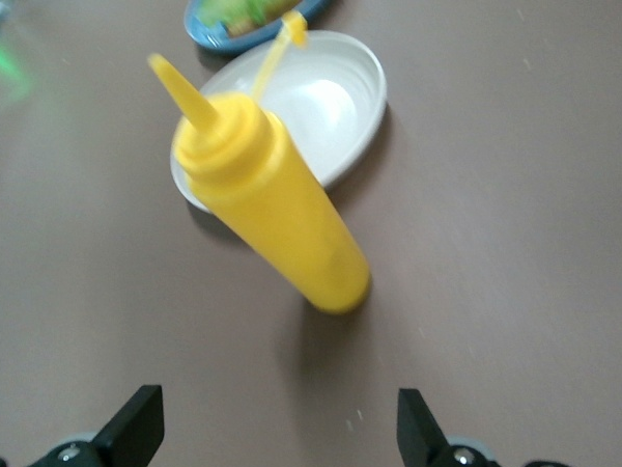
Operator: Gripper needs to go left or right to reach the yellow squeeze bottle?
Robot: Left.
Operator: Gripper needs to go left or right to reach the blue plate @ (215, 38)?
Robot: Left.
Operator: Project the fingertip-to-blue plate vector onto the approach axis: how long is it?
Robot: 31.6cm.
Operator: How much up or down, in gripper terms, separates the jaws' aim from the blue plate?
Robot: 26.3cm up.
